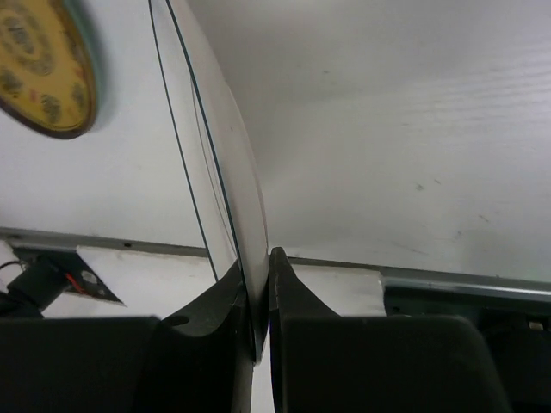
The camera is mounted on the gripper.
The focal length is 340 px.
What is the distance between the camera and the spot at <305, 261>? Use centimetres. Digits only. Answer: 29.2
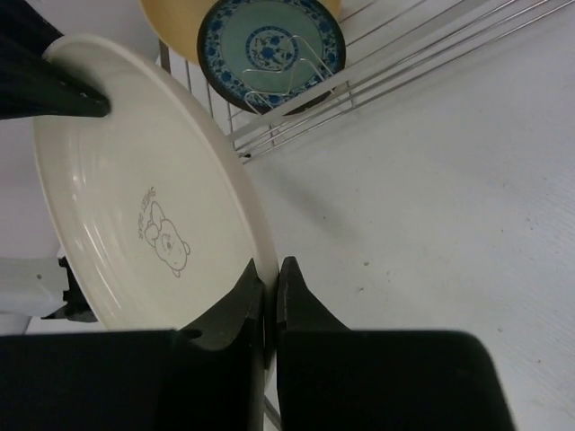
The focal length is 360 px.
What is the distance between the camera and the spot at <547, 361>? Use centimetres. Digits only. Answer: 27.0
